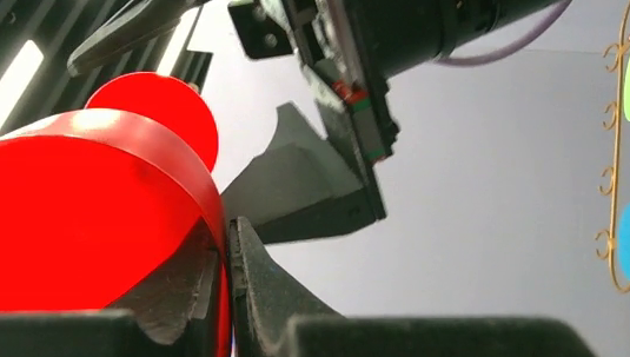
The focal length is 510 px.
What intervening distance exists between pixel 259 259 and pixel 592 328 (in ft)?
2.456

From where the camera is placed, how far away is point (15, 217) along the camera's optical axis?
0.118 metres

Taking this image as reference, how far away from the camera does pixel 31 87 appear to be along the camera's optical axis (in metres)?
2.140

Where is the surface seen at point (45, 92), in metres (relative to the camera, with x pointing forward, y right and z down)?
(2.220, -1.266, -0.405)

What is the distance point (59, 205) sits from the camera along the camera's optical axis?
0.396 feet

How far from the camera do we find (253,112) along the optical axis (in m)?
0.976

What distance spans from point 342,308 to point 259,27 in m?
0.553

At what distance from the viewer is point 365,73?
19.4cm

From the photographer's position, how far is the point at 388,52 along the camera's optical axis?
0.686ft

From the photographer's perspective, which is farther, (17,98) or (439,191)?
(17,98)

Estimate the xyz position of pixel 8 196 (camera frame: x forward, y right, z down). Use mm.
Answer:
(116, -75, 5)

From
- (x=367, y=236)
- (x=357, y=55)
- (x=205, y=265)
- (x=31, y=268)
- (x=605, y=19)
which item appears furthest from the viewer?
(x=605, y=19)

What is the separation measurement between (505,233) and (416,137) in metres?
0.214

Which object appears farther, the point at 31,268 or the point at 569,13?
the point at 569,13

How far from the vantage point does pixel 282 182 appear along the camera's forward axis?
0.230m

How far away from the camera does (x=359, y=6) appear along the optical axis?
183mm

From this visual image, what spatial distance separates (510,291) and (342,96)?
64.5 cm

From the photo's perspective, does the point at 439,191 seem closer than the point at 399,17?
No

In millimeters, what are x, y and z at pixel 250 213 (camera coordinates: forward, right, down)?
(218, -28, 15)

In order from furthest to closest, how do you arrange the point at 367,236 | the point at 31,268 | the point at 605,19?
1. the point at 605,19
2. the point at 367,236
3. the point at 31,268

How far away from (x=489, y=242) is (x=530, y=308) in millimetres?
105

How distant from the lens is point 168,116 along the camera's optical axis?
0.258 metres

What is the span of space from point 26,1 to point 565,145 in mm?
2312
